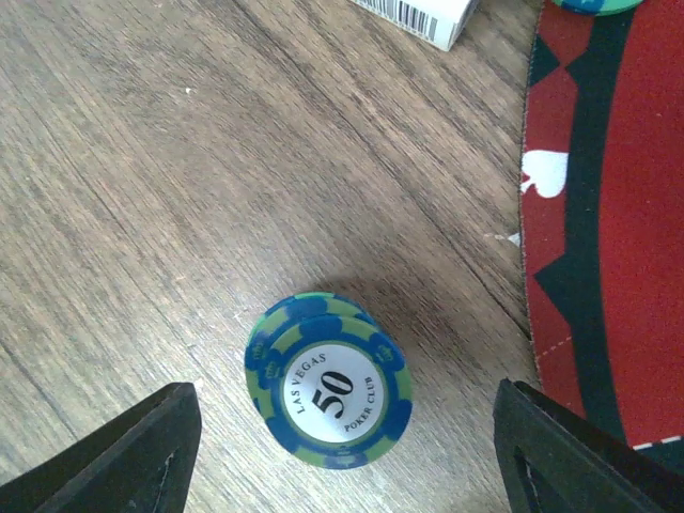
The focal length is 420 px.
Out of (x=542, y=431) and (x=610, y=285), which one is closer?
(x=542, y=431)

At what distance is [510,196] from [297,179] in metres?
0.063

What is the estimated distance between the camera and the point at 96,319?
0.139 meters

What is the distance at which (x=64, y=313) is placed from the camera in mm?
140

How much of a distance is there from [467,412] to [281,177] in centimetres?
9.1

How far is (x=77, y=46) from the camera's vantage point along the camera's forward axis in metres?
0.136

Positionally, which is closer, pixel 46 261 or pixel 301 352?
pixel 301 352

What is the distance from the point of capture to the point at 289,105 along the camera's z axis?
128mm

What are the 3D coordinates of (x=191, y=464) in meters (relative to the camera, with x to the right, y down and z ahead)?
(-0.033, 0.046, 0.091)

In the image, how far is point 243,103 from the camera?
130mm

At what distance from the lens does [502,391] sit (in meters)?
0.091

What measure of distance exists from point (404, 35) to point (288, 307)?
0.086 meters

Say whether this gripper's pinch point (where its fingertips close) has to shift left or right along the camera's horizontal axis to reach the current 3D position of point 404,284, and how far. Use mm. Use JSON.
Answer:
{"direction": "right", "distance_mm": 18}

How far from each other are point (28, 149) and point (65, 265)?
41mm

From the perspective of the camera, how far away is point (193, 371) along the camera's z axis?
13.5cm

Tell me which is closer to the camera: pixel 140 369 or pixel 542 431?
pixel 542 431

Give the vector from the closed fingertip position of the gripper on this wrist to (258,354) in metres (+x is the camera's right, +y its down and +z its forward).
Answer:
(-0.022, -0.010, 0.010)

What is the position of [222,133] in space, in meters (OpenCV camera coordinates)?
(-0.037, -0.039, 0.131)

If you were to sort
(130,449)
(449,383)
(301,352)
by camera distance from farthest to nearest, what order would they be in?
(449,383) → (301,352) → (130,449)

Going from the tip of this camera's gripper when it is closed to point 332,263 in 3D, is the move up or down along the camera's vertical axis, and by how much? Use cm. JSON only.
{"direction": "up", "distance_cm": 3.2}

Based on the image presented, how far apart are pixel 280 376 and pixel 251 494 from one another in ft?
0.193

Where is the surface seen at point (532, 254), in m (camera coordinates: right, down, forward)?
(0.055, 0.000, 0.118)

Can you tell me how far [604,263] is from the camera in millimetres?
116

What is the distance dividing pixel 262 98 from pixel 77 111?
0.208 ft

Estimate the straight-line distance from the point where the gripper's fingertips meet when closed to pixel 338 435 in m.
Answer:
0.013

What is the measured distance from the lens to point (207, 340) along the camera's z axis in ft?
0.440

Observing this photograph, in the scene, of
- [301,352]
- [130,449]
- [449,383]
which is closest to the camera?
[130,449]
